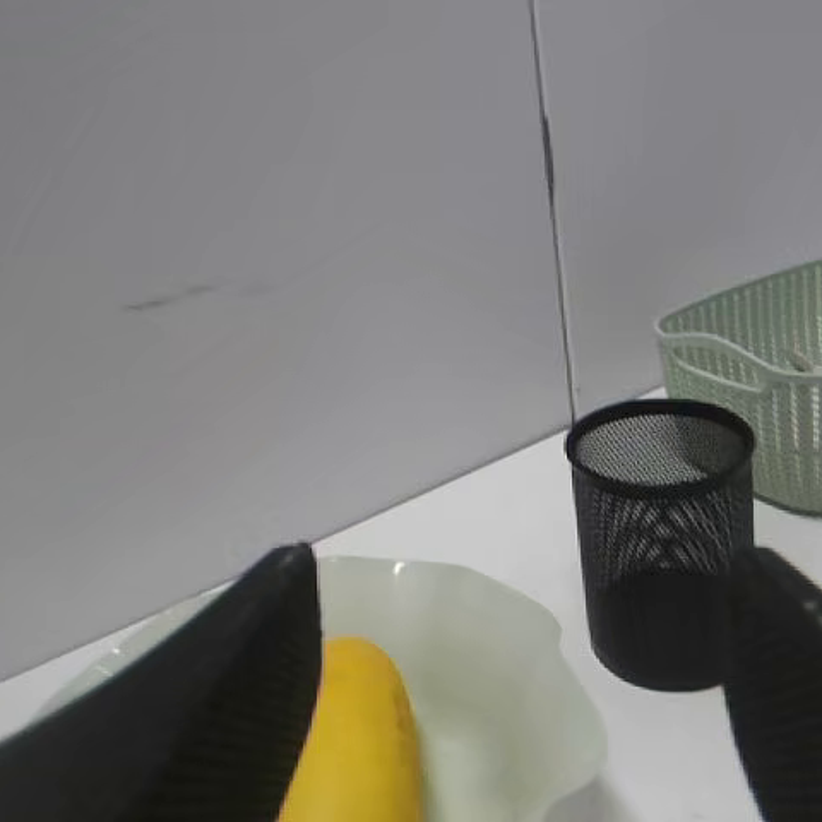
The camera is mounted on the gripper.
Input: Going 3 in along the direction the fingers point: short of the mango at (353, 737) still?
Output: yes
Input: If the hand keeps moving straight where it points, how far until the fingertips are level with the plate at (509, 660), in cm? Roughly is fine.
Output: 17 cm
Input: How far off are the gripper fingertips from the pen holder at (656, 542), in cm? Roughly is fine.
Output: 23 cm
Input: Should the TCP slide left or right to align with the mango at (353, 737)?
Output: left
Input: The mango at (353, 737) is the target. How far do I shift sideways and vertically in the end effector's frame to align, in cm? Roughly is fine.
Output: left 5 cm, down 15 cm
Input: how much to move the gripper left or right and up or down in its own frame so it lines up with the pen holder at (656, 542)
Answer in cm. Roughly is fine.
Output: right 6 cm, down 11 cm
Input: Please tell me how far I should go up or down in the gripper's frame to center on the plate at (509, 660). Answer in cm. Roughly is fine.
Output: down 15 cm
